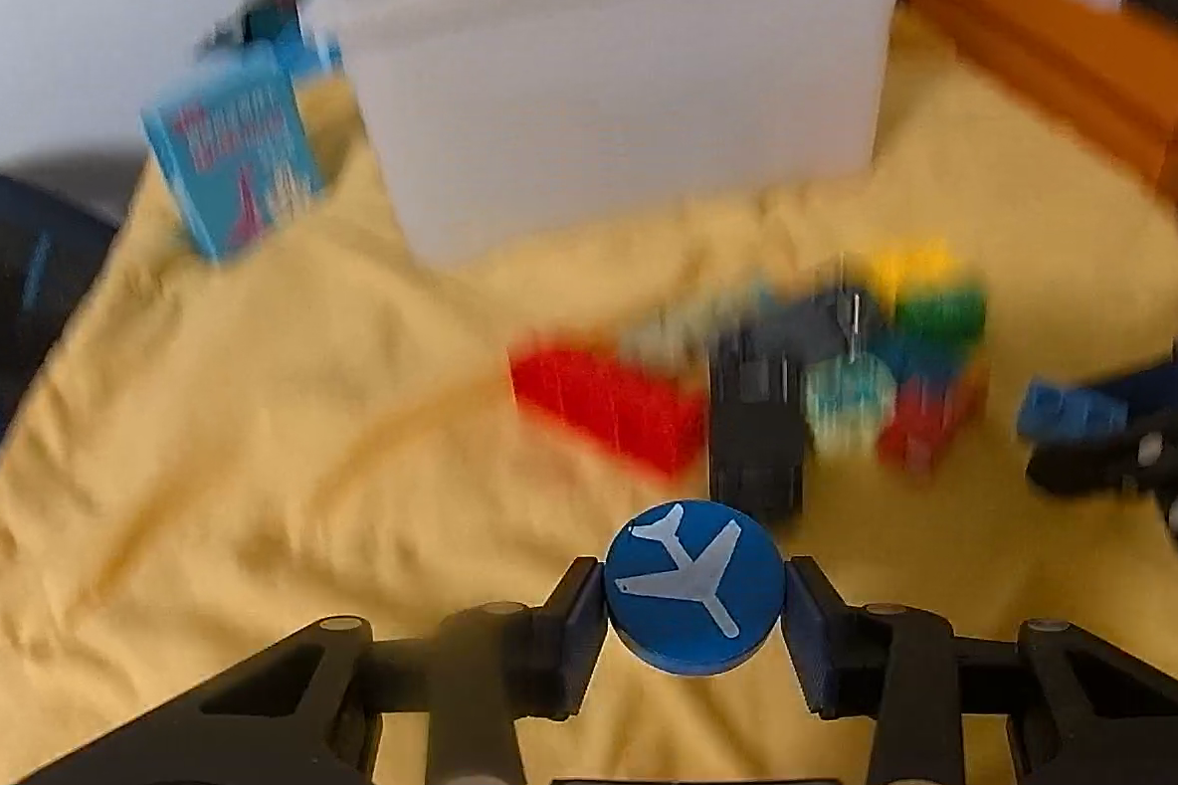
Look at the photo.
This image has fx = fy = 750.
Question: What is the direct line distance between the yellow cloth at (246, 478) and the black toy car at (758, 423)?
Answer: A straight line from the yellow cloth to the black toy car would be 19.1 centimeters long.

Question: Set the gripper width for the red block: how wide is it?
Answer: The red block is approximately 3.1 centimeters in width.

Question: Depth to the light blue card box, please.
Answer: From the lens, the light blue card box is about 33.7 centimeters away.

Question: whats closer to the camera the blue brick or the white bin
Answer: In this photo, of the blue brick and the white bin, the one closer to the camera is the blue brick.

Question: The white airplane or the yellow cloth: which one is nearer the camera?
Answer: Of the white airplane and the yellow cloth, the lower depth value goes to the white airplane.

